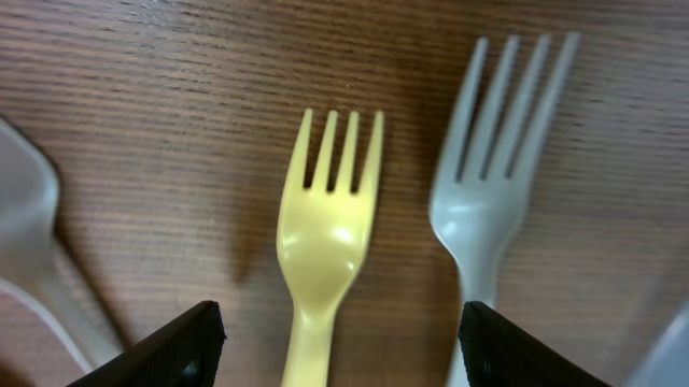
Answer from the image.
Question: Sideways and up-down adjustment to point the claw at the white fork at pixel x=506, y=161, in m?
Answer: right: 0.045 metres / up: 0.038 metres

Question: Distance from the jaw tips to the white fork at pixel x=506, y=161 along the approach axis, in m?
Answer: 0.019 metres

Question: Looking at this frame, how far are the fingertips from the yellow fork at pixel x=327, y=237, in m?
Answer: 0.023 metres

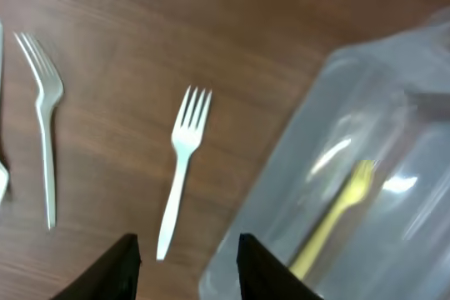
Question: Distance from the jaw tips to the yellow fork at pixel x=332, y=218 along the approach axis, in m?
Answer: 0.163 metres

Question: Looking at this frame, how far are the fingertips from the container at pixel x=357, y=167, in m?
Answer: 0.255 metres

